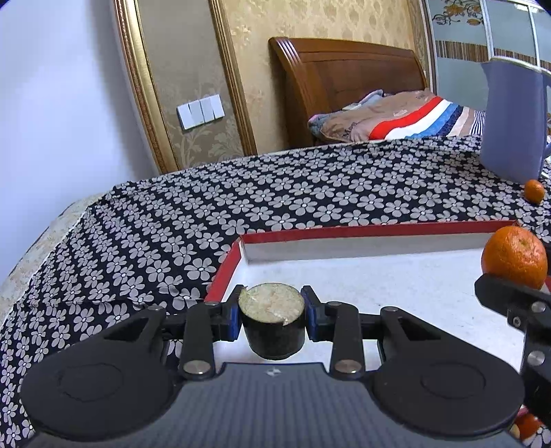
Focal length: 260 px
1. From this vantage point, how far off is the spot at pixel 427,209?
30.2 cm
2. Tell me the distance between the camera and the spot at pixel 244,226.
34.5 cm
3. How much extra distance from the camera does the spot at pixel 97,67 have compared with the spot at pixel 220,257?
30.8 cm
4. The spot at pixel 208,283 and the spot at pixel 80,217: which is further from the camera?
the spot at pixel 80,217
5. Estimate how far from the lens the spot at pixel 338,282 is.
23.2 cm
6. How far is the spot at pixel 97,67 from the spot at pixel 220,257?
86.5 cm
